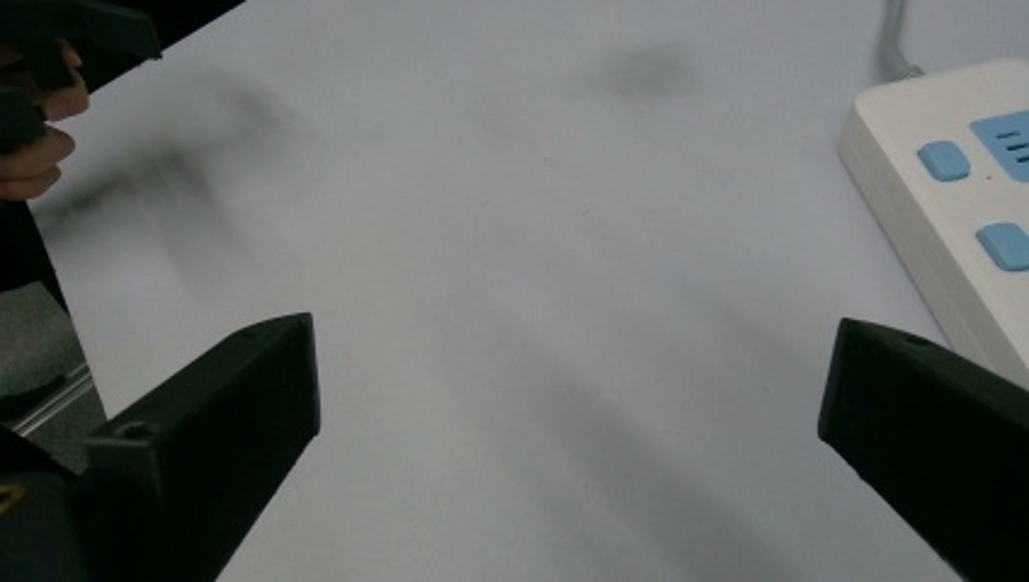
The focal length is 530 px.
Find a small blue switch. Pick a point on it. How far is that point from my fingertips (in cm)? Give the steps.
Where the fingertips would meet: pixel (555, 321), depth ~ 11.2 cm
Small blue switch: pixel (945, 161), depth ~ 19.5 cm
Ahead = object depth - fingertip depth = 19.5 - 11.2 = 8.3 cm
Right of the fingertips ~ 15.2 cm
Down from the fingertips ~ -5.5 cm
Total distance = sqrt(ahead**2 + right**2 + down**2) = sqrt(8.3**2 + 15.2**2 + (-5.5)**2) = 18.2 cm
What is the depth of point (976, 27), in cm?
26.6
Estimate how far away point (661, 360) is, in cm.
21.3
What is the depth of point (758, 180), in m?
0.248
